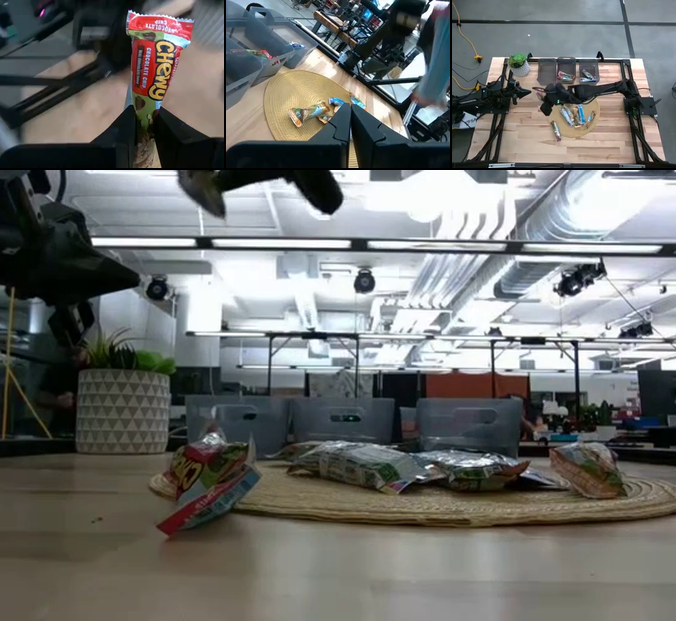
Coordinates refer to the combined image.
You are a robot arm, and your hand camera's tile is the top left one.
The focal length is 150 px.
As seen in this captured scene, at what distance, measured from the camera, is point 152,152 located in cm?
9.5

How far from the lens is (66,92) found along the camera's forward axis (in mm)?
495

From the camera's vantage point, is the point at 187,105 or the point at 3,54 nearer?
the point at 187,105

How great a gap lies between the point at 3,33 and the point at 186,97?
11.689 feet

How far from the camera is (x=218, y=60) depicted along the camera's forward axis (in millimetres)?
375

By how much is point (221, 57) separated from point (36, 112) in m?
0.568

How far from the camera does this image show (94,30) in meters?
0.217

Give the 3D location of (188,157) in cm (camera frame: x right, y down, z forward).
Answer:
(2.6, 2.5, 4.9)

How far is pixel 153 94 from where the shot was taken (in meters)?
0.085

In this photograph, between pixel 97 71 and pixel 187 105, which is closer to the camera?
pixel 187 105

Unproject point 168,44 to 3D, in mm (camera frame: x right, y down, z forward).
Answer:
(31, -22, 80)

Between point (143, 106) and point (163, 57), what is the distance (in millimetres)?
30

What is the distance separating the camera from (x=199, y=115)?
0.321 m

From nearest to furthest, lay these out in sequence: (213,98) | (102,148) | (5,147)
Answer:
(102,148) < (213,98) < (5,147)

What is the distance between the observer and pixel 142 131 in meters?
0.091

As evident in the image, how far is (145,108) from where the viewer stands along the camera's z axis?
0.288 feet

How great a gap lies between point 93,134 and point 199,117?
10.27 inches
